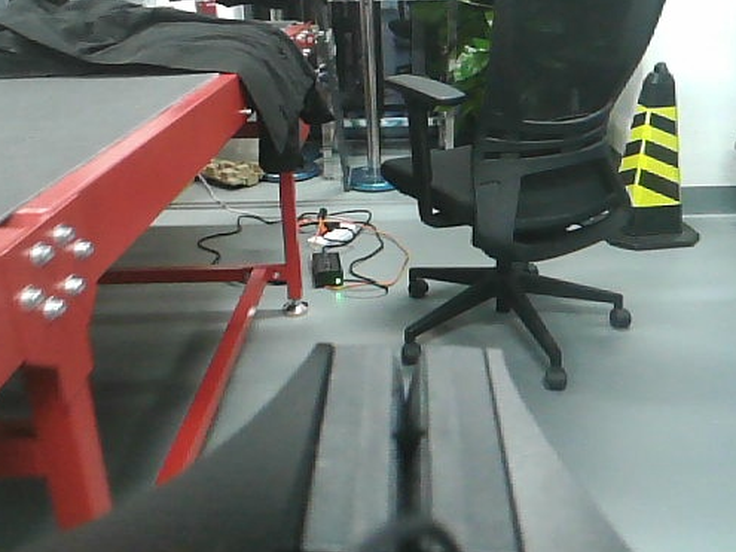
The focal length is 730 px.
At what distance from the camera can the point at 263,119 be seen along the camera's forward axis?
141.0cm

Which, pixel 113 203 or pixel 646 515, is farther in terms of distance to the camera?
pixel 646 515

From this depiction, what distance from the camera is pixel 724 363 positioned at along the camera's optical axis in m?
1.811

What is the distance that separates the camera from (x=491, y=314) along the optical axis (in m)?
2.092

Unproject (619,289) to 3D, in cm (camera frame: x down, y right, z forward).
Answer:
(4.0, 76.9, 221.9)

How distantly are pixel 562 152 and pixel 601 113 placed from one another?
0.138 metres

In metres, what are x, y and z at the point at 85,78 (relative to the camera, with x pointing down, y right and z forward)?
(-0.346, -0.491, 1.285)

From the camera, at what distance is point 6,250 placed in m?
0.565

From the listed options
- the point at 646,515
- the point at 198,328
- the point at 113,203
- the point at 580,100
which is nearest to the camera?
the point at 113,203

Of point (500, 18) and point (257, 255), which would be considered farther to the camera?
point (257, 255)

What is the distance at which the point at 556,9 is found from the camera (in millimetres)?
1405

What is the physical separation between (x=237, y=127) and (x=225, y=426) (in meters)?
0.688

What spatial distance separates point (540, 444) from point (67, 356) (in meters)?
0.627

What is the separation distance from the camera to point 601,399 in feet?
5.540

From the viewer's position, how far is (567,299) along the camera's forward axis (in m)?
2.166

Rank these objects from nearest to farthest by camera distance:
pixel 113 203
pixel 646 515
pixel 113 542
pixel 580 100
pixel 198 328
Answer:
1. pixel 113 542
2. pixel 113 203
3. pixel 646 515
4. pixel 580 100
5. pixel 198 328

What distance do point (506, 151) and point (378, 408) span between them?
5.062 ft

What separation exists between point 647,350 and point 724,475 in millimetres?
485

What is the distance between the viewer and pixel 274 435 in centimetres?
9.2

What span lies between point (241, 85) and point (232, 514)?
4.528 ft

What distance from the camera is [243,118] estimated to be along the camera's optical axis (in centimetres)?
136.8

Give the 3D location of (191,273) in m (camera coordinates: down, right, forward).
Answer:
(-0.010, -0.497, 2.085)

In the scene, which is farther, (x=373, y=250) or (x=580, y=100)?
(x=373, y=250)
